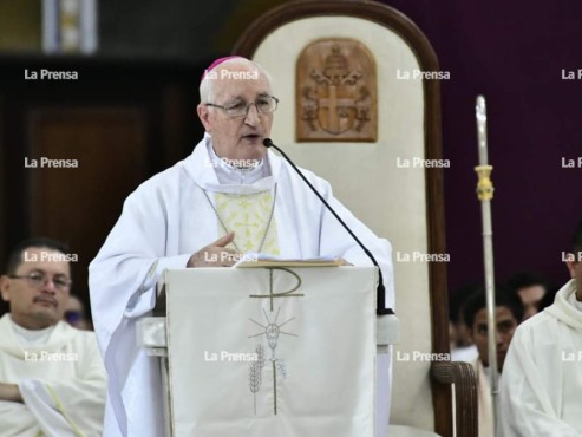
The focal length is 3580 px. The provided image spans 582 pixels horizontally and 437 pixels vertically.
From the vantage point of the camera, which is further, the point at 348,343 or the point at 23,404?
the point at 23,404

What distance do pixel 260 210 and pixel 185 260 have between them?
139 cm

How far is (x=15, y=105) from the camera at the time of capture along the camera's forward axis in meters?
19.2

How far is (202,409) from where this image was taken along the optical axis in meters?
10.7

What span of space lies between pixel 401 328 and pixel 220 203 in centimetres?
103

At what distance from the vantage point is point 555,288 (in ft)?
50.0

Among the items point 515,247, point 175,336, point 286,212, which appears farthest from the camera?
point 515,247

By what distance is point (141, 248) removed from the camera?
11963mm

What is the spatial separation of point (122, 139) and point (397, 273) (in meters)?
5.81

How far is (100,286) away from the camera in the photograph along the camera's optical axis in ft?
38.3

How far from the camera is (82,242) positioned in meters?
18.6

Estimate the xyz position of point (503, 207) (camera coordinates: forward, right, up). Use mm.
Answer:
(16995, 1010, 53)

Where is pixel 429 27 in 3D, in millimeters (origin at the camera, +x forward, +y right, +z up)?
(17138, 662, 913)

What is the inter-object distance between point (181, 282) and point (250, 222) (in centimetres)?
203

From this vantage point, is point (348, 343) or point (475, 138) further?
point (475, 138)

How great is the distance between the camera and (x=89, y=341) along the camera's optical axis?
559 inches

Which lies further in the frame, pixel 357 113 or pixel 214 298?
pixel 357 113

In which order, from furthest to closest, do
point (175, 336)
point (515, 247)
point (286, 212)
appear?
1. point (515, 247)
2. point (286, 212)
3. point (175, 336)

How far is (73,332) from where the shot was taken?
14.3m

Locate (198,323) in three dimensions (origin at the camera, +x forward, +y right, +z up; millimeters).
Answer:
(10767, -277, -314)

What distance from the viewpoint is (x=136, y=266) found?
11.7 m

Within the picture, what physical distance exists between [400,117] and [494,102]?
3429 mm

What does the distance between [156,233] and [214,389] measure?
1609mm
